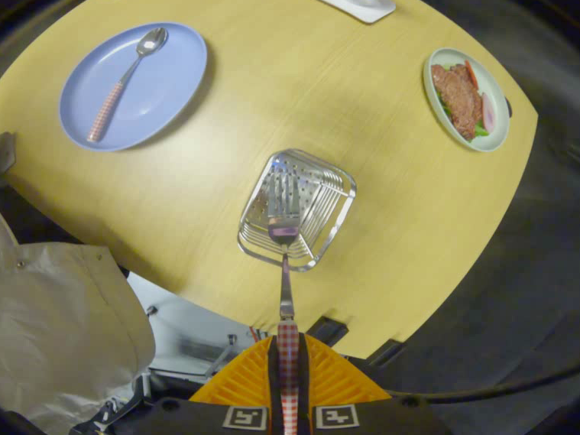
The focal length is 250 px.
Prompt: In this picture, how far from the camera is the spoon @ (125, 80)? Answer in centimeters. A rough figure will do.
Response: Roughly 22 cm

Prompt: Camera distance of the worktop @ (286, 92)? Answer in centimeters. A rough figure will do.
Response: Roughly 27 cm

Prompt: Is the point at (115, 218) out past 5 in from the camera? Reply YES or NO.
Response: YES

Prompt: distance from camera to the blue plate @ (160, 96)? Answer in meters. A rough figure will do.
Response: Roughly 0.24 m

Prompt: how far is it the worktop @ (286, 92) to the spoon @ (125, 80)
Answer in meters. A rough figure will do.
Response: Roughly 0.21 m

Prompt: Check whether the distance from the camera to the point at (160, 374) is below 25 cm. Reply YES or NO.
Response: NO

